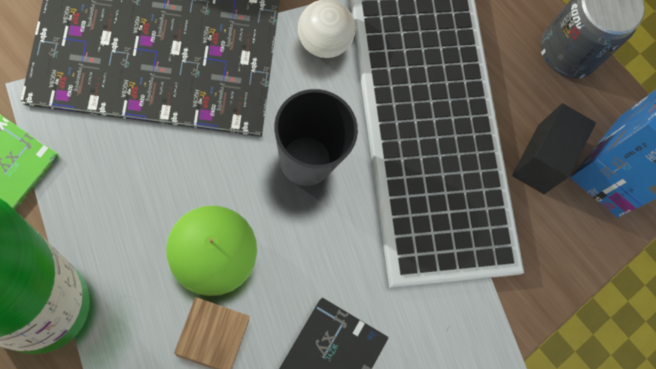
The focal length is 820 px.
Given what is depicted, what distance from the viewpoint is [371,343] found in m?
0.730

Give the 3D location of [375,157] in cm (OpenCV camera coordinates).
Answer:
(4.6, -2.6, 79.2)

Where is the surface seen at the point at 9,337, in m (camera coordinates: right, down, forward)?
(-0.228, 0.110, 0.586)

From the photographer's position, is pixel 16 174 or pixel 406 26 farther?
pixel 406 26

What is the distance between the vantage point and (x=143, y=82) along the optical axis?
0.788 m

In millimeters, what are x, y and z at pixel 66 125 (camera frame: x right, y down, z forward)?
(-248, -56, 778)

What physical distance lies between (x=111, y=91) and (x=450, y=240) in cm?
35.3

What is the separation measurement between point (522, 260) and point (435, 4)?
276 mm

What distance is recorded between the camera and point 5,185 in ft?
2.444

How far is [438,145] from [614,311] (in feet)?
3.152

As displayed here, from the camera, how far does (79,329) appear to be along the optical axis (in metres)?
0.725

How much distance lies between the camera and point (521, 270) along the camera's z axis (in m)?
0.778

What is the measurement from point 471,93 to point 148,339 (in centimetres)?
39.1

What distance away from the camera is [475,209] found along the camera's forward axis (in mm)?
789

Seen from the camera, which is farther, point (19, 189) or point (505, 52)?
point (505, 52)

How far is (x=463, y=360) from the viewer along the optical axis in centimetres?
76.2

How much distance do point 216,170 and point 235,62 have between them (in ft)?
0.362

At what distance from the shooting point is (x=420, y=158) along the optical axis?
796 mm

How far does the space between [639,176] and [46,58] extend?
0.564 m

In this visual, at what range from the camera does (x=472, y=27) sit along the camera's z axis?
84.2 centimetres
